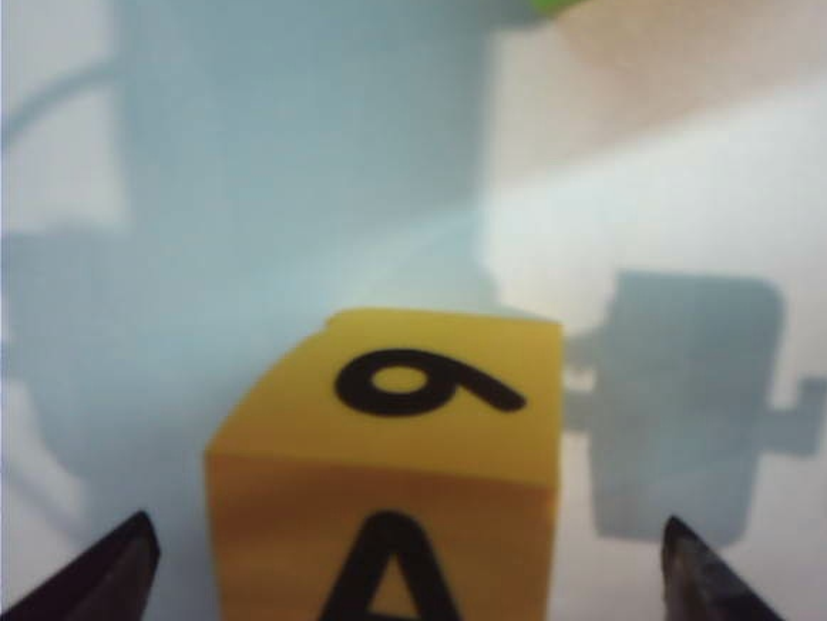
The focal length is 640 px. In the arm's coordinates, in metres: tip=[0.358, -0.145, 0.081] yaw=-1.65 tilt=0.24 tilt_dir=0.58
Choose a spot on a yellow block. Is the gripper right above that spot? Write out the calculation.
Yellow block: at (386, 466)
Where the gripper would land: (404, 539)
Gap right in the image ≈ 0.000 m
Gap up in the image ≈ 0.016 m
Image right, in the arm's axes = (cos(yaw), sin(yaw)) = (cos(-1.65), sin(-1.65)) = (-0.079, -0.997)
Image up, in the arm's axes = (-sin(yaw), cos(yaw)) = (0.997, -0.079)
Move = gap right × image right + gap up × image up = 0.000 × (-0.079, -0.997) + 0.016 × (0.997, -0.079) = (0.016, -0.001) m
Target = tip + move = (0.358, -0.145) + (0.016, -0.001) = (0.374, -0.146) m
Distance to move = √(0.016² + (-0.001)²) = 0.016 m
Lined up (within 0.02 m)? 0.016 < 0.02, so yes
